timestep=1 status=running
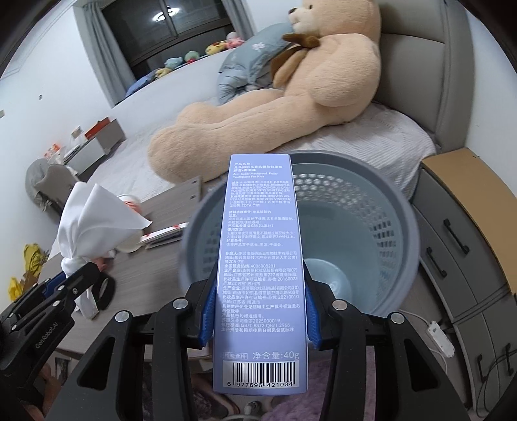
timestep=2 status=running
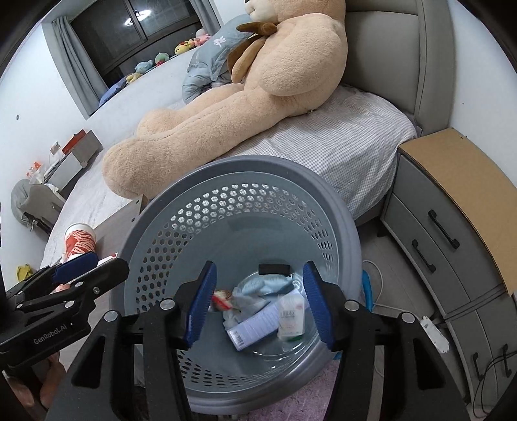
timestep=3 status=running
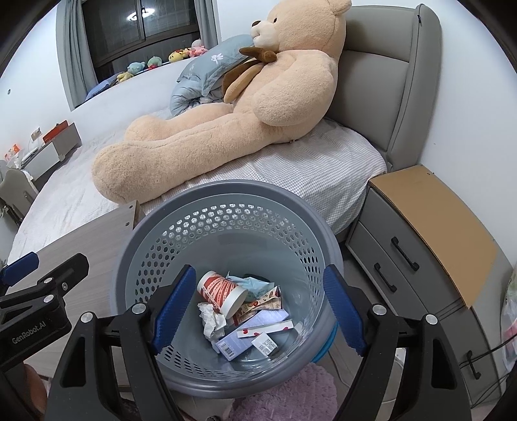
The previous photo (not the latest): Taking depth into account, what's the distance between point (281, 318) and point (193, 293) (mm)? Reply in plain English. Looks like 270 mm.
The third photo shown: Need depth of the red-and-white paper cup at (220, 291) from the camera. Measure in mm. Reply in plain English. The camera is 334 mm from the red-and-white paper cup at (220, 291).
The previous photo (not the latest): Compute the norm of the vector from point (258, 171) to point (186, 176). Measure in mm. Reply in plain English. Around 95 mm, point to point.
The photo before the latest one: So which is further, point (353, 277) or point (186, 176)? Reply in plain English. Point (186, 176) sits farther back.
